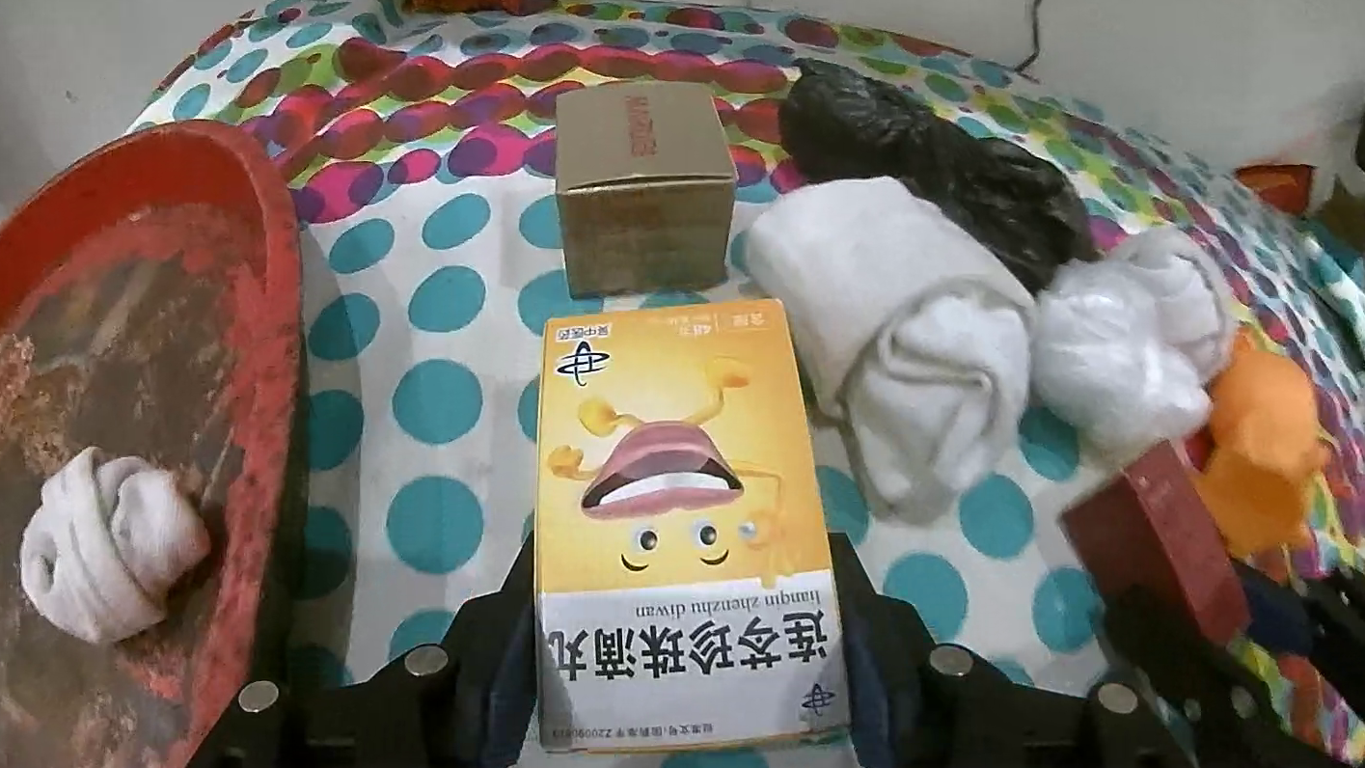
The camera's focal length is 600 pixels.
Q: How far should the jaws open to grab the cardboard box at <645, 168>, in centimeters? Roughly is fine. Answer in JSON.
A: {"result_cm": 4}
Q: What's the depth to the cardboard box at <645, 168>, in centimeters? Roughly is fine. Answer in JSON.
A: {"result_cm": 13}
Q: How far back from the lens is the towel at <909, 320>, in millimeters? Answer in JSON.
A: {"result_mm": 116}
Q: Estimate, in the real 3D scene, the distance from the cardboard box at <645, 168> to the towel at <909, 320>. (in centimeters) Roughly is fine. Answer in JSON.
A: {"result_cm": 7}
